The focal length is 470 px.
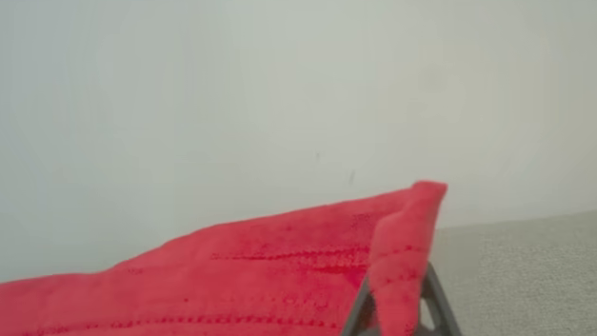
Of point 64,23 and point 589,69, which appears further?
point 64,23

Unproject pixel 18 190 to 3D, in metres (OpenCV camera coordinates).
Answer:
(-0.342, 0.032, 0.677)

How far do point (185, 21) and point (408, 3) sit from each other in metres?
0.227

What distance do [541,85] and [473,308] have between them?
0.937 ft

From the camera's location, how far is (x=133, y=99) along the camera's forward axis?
22.87 inches

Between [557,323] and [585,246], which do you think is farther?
[585,246]

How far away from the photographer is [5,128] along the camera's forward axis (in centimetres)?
64.4

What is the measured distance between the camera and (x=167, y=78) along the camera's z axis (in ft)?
1.838

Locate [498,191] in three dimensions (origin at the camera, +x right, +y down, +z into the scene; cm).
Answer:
(22.5, 2.5, 50.1)

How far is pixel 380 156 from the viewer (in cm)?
52.6

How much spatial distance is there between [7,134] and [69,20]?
175 millimetres

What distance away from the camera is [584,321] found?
23.1cm

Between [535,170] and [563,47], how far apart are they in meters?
0.134

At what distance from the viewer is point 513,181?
0.492 meters

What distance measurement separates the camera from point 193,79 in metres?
0.551

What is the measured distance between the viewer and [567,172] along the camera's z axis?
0.471m

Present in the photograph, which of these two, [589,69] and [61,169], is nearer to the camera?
[589,69]
